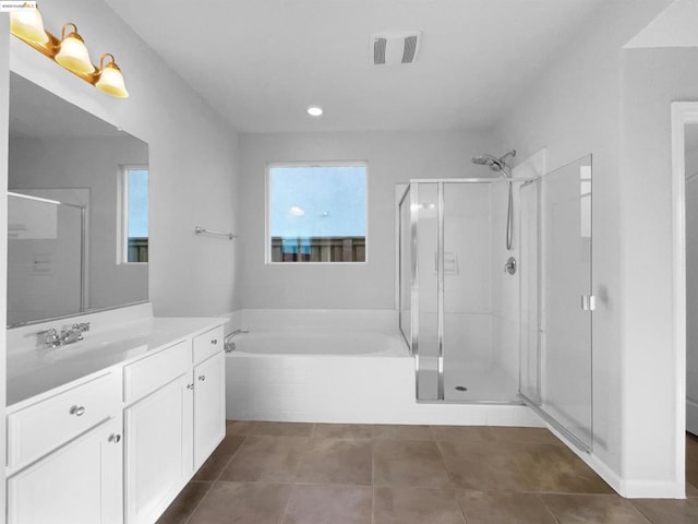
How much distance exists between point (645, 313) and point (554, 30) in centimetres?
166

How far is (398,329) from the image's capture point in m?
3.81

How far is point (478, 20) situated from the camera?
210cm

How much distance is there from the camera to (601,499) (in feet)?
6.02

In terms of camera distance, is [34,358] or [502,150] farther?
[502,150]

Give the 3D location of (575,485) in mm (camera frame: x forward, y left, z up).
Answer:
(1960, -1179, -1162)

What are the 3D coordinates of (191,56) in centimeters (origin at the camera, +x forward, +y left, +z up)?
(246, 103, 134)

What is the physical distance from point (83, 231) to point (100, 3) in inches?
46.9

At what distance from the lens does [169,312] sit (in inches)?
100

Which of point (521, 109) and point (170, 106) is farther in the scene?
point (521, 109)

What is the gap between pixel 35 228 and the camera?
1520 mm

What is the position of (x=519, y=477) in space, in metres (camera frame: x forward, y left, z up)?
(2.03, -0.92, -1.16)

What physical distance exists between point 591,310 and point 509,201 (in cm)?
108

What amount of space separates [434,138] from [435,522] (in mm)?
3336

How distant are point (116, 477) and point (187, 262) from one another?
1.74 meters

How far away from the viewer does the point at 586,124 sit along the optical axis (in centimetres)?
215

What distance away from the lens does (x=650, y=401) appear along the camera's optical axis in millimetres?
1828

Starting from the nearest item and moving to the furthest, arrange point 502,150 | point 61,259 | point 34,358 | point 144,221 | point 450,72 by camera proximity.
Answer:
1. point 34,358
2. point 61,259
3. point 144,221
4. point 450,72
5. point 502,150

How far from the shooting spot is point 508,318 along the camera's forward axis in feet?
9.46

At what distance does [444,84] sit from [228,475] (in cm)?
297

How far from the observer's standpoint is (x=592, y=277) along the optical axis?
204cm

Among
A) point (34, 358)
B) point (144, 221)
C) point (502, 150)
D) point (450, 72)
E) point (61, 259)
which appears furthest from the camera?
point (502, 150)
